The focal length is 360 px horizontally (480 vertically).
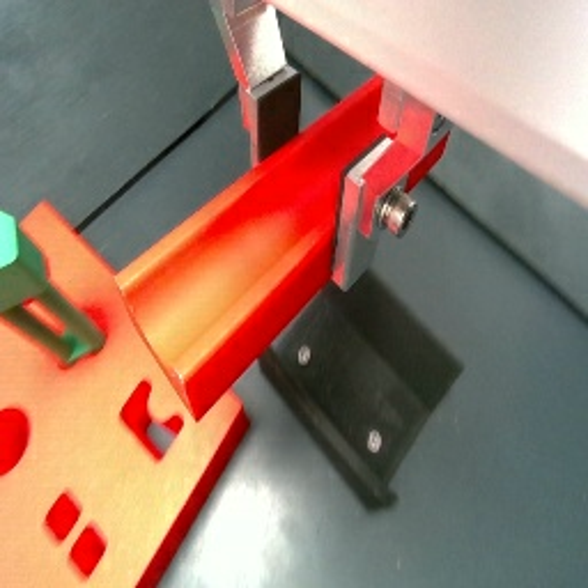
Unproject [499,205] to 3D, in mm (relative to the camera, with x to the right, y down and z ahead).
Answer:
(199, -64, 334)

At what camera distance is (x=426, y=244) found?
0.347 meters

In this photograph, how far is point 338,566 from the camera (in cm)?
26.0

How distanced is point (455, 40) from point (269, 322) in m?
0.087

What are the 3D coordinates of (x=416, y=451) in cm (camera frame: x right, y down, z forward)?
(10.3, 9.3, 28.5)

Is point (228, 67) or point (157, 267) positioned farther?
point (228, 67)

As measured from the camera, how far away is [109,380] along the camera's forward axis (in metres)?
0.258

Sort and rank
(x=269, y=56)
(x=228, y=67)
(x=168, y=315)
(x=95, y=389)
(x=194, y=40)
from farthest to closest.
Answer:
(x=228, y=67) → (x=194, y=40) → (x=95, y=389) → (x=269, y=56) → (x=168, y=315)

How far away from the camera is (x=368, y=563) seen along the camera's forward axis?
260 millimetres

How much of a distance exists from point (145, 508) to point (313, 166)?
0.633 ft

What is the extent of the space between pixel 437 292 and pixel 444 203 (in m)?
0.078

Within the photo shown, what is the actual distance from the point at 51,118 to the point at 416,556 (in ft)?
1.365

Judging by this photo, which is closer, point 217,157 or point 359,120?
point 359,120

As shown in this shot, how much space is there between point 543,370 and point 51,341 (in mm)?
383

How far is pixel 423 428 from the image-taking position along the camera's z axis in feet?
0.954

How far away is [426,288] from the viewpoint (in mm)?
332

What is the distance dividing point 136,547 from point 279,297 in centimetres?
17.7

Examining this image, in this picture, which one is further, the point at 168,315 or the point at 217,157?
the point at 217,157

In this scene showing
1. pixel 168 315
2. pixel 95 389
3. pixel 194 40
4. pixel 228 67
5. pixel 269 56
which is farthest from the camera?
pixel 228 67

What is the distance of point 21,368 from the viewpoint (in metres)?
0.263

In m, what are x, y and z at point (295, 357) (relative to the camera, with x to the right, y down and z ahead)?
(0.007, 0.038, 0.305)

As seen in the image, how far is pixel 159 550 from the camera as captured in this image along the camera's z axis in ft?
0.749

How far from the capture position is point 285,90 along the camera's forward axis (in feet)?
0.469
